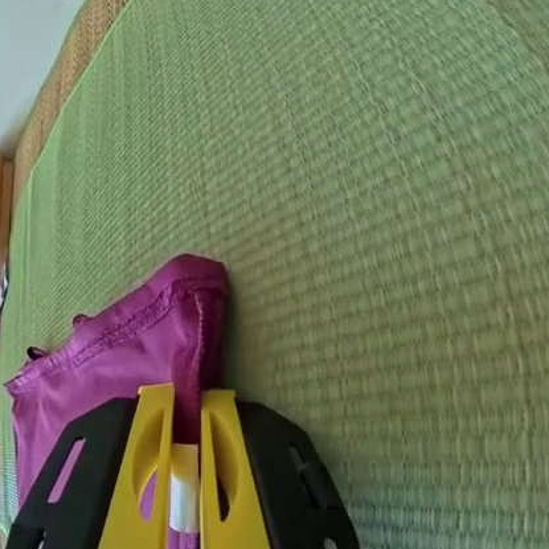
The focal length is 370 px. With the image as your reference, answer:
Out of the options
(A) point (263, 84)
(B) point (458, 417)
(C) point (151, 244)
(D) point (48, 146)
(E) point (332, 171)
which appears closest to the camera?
(B) point (458, 417)

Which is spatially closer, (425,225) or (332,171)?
(425,225)

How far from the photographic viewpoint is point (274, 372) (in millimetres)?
183

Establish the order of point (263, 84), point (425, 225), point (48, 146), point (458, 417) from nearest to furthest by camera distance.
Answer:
point (458, 417) → point (425, 225) → point (263, 84) → point (48, 146)

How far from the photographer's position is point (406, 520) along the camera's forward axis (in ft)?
0.390

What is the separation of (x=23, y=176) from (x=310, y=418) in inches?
37.82

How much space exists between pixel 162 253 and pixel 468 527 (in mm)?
259

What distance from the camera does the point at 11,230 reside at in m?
0.837

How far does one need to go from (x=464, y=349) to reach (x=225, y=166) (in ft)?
0.602

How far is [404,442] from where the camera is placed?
0.430 ft

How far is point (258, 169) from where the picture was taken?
22.5cm

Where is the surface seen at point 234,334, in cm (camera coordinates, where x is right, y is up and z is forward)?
(-2.3, -3.3, 21.0)

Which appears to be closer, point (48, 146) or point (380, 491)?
point (380, 491)

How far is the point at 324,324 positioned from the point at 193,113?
211 mm

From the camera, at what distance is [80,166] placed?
47.7 centimetres

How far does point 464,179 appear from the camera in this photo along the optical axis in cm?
14.0

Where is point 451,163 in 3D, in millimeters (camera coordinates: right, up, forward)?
(72, 48, 146)

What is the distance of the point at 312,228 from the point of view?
18.8cm

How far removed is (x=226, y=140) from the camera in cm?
25.3

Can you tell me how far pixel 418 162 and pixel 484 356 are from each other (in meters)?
0.082

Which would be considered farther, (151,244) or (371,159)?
(151,244)

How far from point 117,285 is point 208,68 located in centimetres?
20.9

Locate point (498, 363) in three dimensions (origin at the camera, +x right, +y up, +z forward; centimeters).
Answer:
(7.9, -2.4, 11.8)
